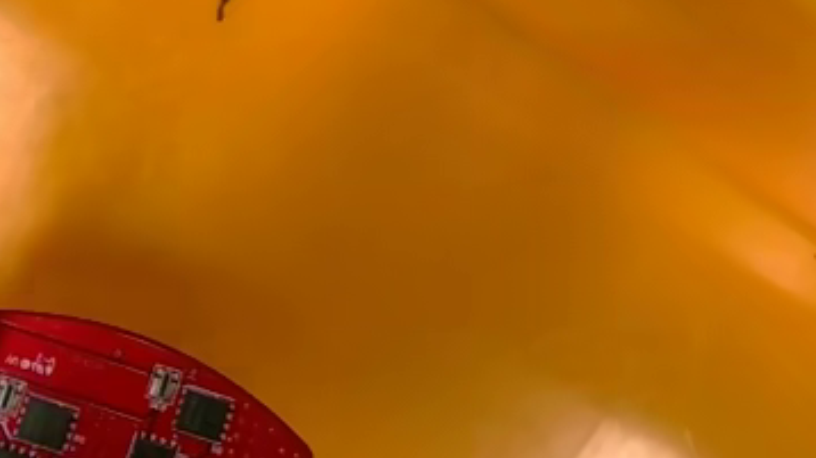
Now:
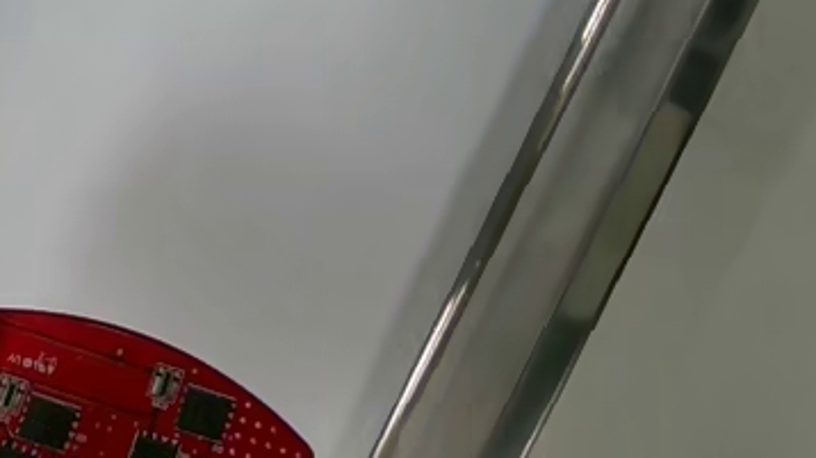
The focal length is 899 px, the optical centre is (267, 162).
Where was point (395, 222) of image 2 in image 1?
out of view
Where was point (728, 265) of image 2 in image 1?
out of view
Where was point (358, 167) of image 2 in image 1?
out of view
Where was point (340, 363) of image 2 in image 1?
out of view
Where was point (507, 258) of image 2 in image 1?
out of view
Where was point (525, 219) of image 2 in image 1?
out of view
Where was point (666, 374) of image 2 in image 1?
out of view
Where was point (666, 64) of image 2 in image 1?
out of view
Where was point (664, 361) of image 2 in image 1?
out of view
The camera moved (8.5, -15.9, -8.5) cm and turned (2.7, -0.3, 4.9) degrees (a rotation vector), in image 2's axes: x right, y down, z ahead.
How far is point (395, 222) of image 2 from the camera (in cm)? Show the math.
Match in image 1: out of view, so can't triangulate
Depth by eye ~ 22.2 cm
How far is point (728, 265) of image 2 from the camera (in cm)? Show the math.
Match in image 1: out of view, so can't triangulate
Depth by eye ~ 23.2 cm
